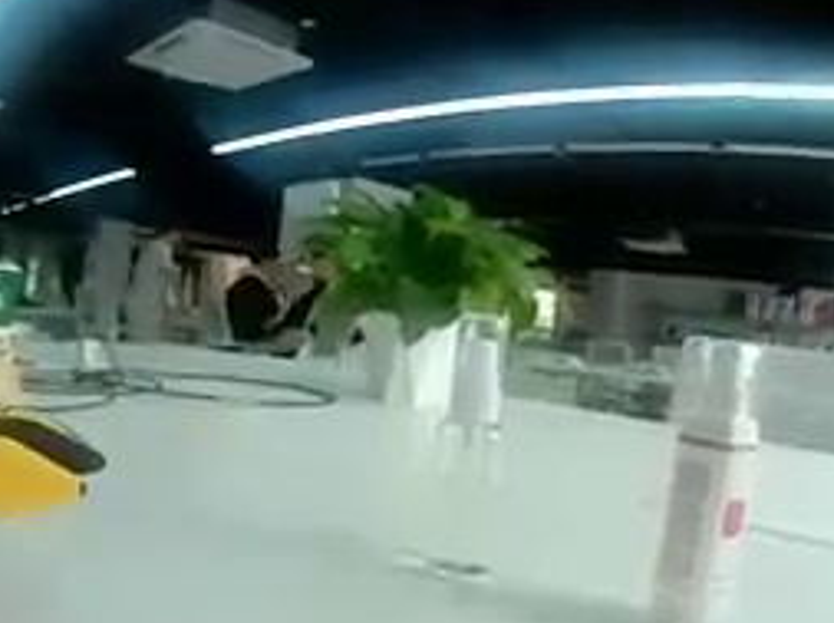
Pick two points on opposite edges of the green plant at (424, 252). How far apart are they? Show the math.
True span ≈ 19.5 cm
Edges: (419, 189), (432, 327)
Span in the image = sqrt((432 - 419)^2 + (327 - 189)^2) = 139 px
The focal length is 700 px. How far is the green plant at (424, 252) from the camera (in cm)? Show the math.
Distance = focal length * true span / span in the image = 700 * 19.5 / 139 = 98.2 cm
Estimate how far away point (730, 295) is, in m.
4.953
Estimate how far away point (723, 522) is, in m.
0.268
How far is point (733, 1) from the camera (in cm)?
270.8
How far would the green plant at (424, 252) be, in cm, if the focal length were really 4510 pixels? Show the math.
Distance = focal length * true span / span in the image = 4510 * 19.5 / 139 = 632.7 cm
